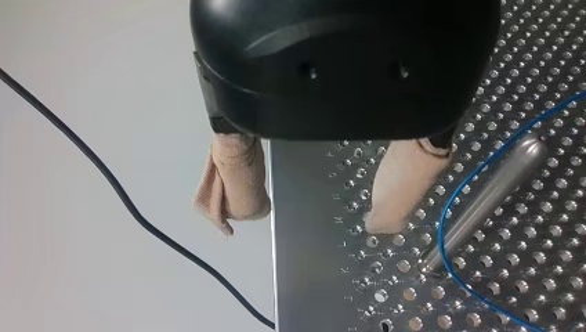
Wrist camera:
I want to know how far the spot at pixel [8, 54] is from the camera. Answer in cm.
42.4
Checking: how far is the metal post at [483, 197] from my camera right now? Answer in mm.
209
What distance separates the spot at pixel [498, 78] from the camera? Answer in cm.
39.7
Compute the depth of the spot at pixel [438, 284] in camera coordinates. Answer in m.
0.298
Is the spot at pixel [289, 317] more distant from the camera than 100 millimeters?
yes
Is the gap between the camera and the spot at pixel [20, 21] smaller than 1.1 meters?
yes
